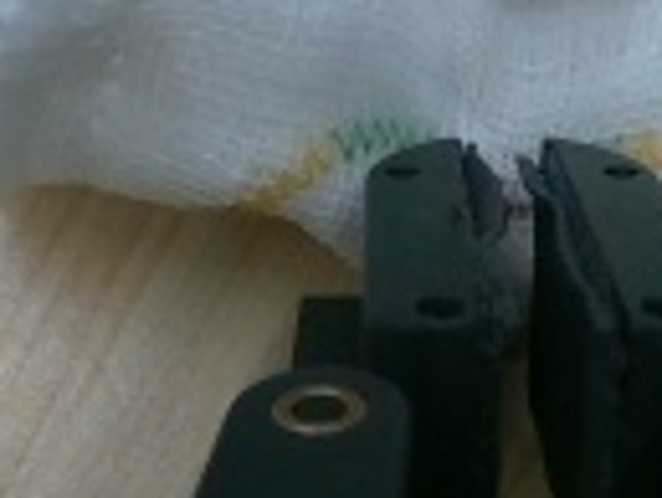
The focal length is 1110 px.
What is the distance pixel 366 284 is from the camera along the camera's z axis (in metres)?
0.084

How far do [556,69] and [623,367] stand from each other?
1.36 inches

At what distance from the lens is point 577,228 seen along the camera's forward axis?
9.0cm

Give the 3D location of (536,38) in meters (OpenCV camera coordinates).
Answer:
(0.019, -0.019, 0.100)

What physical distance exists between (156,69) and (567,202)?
0.037 metres

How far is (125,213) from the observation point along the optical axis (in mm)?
119

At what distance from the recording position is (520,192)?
10.3 cm

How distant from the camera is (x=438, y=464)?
8.1 cm

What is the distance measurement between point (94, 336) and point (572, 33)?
0.183 feet

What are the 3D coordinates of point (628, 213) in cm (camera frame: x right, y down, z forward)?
(2.4, -0.3, 8.9)

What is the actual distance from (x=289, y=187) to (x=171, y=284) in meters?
0.019

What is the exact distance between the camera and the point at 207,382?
0.112 m

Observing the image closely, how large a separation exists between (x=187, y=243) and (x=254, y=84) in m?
0.022

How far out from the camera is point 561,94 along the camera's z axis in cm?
10.1

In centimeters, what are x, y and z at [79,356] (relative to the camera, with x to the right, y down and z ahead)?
(-2.5, 1.1, 11.4)

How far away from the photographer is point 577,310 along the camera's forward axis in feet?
0.277

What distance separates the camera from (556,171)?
9.8cm
